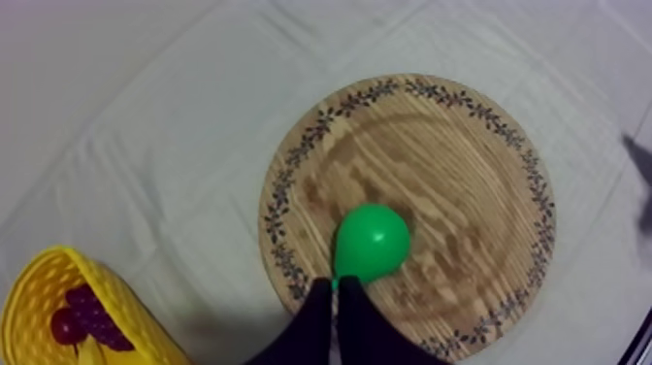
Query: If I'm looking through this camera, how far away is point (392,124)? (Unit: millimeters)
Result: 441
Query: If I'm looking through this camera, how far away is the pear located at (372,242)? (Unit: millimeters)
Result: 352
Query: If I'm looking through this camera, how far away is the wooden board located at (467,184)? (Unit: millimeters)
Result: 409
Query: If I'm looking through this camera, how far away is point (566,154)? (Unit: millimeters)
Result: 401
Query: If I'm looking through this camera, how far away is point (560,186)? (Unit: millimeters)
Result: 392
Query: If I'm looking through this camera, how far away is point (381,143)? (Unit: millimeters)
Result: 436
